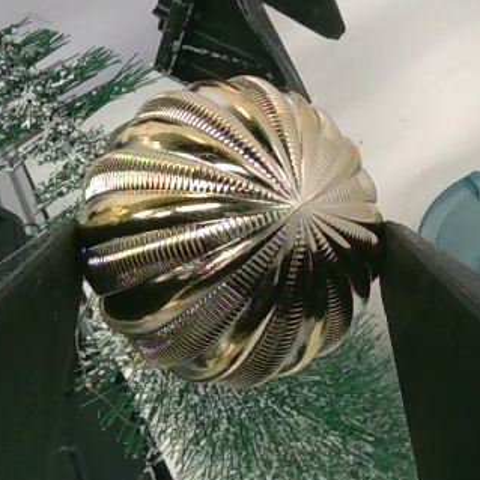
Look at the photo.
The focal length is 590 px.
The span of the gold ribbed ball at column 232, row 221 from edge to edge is 7 centimetres.
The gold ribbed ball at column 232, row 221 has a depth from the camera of 12 centimetres.
